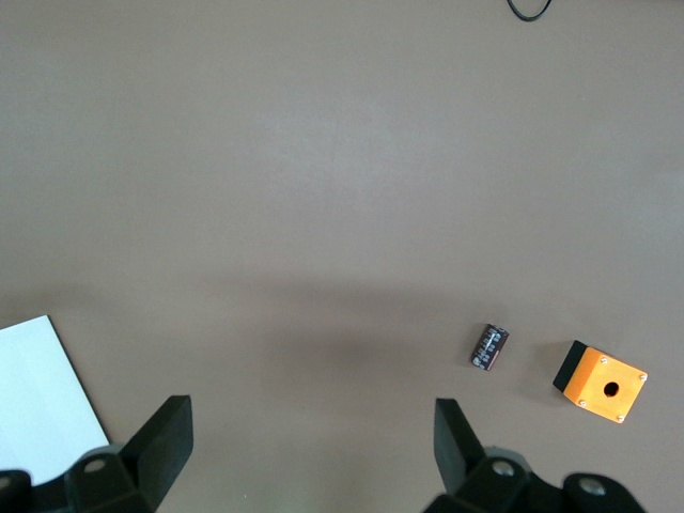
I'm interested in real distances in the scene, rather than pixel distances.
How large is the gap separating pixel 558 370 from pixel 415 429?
9.11 inches

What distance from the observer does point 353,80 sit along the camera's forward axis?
0.561 meters

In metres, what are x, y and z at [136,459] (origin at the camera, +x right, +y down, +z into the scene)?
(-0.058, 0.055, 0.113)

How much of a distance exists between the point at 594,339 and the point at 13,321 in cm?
85.7

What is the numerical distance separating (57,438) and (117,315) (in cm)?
17.1

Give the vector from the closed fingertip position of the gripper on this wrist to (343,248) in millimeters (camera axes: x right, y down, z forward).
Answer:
(9, -74, 425)

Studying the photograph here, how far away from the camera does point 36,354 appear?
0.553 metres

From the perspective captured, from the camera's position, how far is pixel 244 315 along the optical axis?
0.600m

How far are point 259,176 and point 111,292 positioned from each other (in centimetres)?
27.3

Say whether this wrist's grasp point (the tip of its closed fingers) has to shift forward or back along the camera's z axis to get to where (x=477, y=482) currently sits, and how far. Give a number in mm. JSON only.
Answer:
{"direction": "back", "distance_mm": 63}

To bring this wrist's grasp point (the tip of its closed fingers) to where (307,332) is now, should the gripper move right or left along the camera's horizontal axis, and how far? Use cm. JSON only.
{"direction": "left", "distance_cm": 4.4}

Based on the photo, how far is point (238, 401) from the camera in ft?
2.022

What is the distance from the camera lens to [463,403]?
61.8 cm

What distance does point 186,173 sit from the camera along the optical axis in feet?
1.889

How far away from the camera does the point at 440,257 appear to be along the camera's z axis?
591 millimetres

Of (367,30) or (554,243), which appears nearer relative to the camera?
(367,30)

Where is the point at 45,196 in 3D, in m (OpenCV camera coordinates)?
(-0.423, -0.088, 0.579)

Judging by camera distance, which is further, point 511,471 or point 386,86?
point 386,86

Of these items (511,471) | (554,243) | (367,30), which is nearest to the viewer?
(511,471)

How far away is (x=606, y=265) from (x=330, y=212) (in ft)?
1.331

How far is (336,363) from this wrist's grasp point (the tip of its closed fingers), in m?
0.456

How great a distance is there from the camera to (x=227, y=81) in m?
0.561

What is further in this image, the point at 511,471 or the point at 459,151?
the point at 459,151

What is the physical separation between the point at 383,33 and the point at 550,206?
0.334 metres

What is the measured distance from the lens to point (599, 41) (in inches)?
21.86

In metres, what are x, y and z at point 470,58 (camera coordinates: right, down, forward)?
(0.171, -0.272, 0.558)

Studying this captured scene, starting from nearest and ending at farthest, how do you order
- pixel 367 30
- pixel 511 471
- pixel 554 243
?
pixel 511 471, pixel 367 30, pixel 554 243
